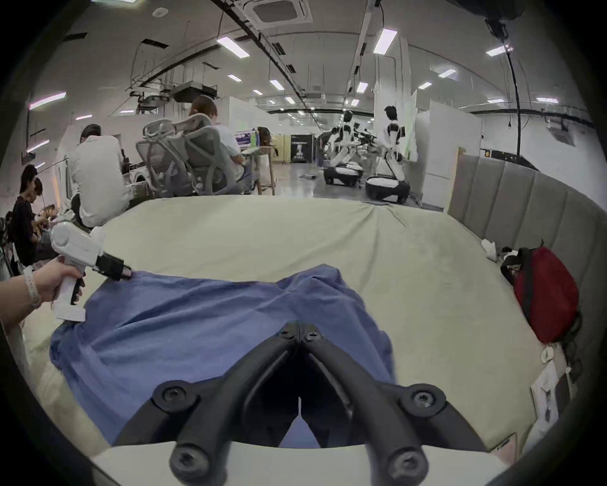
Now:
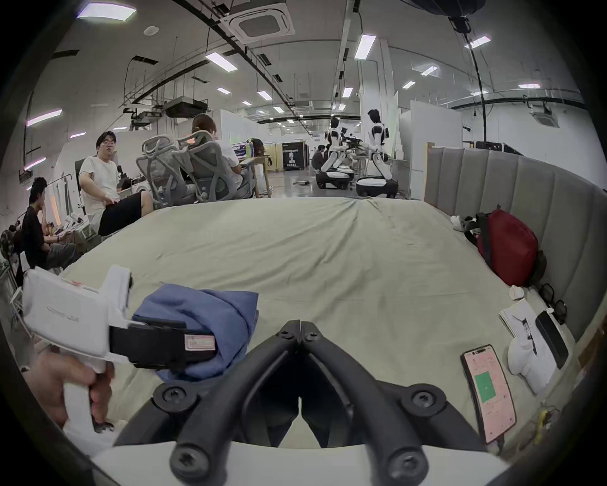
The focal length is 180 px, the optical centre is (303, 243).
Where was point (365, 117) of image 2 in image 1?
[380, 114]
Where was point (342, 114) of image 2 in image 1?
[355, 110]
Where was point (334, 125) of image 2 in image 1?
[347, 119]
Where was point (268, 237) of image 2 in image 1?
[260, 259]
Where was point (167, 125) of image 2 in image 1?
[174, 110]
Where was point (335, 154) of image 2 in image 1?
[346, 149]
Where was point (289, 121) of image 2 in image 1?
[300, 112]
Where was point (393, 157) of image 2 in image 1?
[406, 158]
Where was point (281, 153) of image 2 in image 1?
[289, 145]
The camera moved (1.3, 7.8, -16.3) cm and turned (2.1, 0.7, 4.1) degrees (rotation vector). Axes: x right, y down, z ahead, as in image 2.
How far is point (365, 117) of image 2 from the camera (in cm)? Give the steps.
Same point in image 1: (380, 114)
Lens distortion: too large to triangulate
Depth ≈ 452.6 cm
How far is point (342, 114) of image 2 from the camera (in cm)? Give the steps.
Same point in image 1: (355, 110)
Lens distortion: too large to triangulate
Depth ≈ 603.9 cm
